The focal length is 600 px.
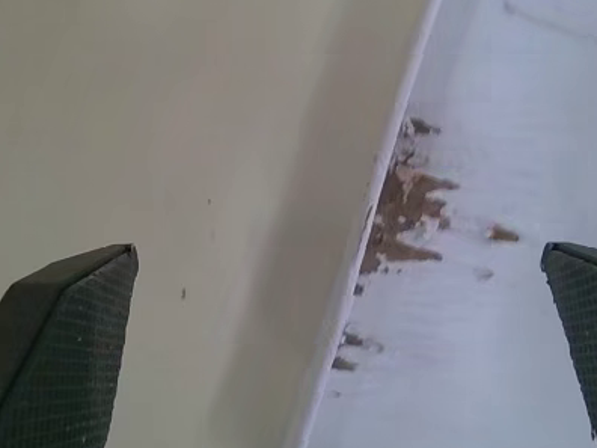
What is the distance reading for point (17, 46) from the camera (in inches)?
5.92

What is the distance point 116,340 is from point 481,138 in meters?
0.102

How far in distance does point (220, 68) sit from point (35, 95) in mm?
48

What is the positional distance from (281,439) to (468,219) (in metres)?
0.074

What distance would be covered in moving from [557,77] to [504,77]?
14 mm

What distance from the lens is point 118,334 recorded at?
0.310 feet

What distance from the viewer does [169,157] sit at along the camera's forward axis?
0.152 meters

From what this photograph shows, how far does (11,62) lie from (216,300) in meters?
0.081

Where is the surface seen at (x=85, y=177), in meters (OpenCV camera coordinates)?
(-0.055, -0.012, 0.151)

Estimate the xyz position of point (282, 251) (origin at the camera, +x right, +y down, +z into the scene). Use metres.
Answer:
(-0.004, 0.007, 0.154)

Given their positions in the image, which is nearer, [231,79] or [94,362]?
[94,362]

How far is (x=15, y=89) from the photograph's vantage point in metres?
0.150

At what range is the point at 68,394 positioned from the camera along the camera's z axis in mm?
72

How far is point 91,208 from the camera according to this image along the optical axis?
151mm

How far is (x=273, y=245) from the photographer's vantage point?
15.4cm

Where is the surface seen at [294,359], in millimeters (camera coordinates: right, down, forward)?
(-1, 35, 153)

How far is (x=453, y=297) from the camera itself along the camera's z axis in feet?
0.493

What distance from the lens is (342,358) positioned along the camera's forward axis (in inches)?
5.79

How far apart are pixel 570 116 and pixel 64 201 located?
0.430ft

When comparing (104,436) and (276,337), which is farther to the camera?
(276,337)

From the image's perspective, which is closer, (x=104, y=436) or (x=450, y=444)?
(x=104, y=436)
